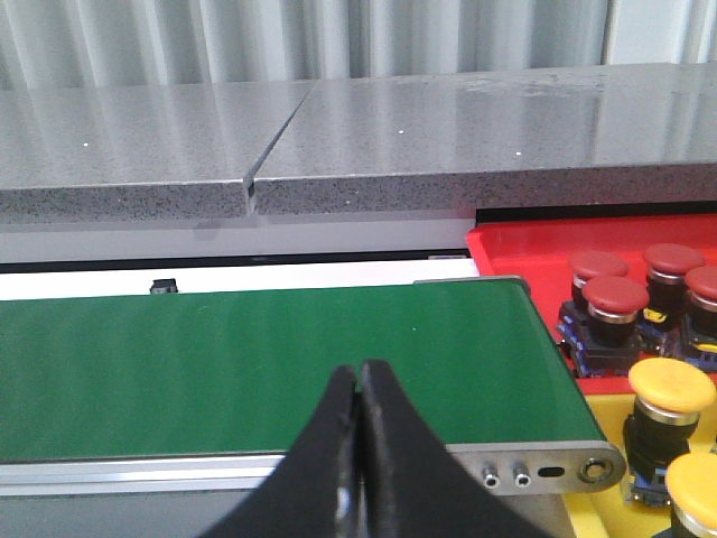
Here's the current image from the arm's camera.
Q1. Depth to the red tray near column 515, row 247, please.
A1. 22 in

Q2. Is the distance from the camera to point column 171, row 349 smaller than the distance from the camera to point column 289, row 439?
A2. no

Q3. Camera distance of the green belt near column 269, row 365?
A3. 12 in

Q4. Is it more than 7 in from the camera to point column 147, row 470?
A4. yes

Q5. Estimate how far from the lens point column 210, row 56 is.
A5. 42 in

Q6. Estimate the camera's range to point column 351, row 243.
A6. 22 in

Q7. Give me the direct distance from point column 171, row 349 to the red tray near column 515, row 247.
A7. 14 in

